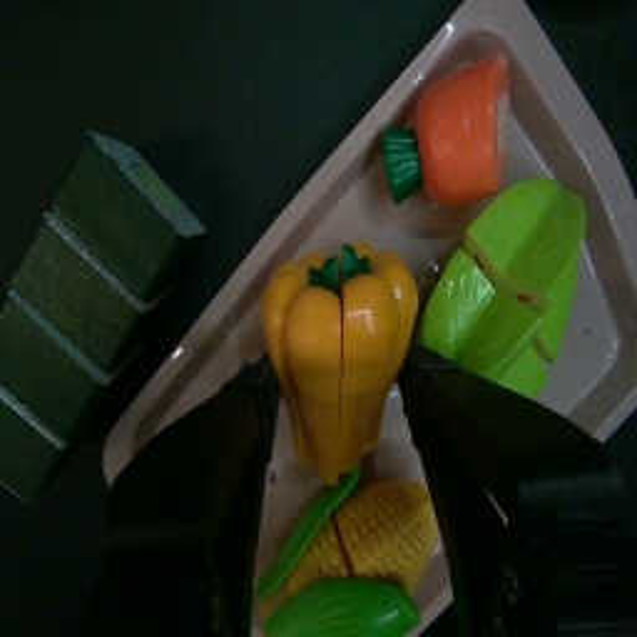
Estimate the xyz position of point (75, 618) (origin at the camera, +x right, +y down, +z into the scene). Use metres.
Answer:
(-0.102, 0.094, 0.162)

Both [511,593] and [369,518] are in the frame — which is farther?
[369,518]

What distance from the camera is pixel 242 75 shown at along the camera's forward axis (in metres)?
0.141

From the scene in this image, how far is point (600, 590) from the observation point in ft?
0.213

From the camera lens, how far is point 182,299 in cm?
14.8

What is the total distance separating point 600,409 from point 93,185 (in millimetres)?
202

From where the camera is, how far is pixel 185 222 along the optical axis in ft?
0.420

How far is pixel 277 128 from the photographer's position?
0.144 m

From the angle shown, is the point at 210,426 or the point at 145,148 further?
the point at 145,148

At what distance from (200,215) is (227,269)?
0.018 metres

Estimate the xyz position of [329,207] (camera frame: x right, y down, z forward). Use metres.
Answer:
(0.003, -0.030, 0.146)

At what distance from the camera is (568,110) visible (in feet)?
0.466

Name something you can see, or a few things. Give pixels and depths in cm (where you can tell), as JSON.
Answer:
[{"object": "yellow squash", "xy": [339, 352]}, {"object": "pale tray", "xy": [533, 63], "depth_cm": 13.8}, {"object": "carrot", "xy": [459, 133], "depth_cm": 11.9}]

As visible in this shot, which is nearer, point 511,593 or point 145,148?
point 511,593

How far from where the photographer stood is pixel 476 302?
0.130m

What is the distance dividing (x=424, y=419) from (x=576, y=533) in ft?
0.178

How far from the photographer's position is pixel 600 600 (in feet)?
0.210

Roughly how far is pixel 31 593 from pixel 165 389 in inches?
3.49
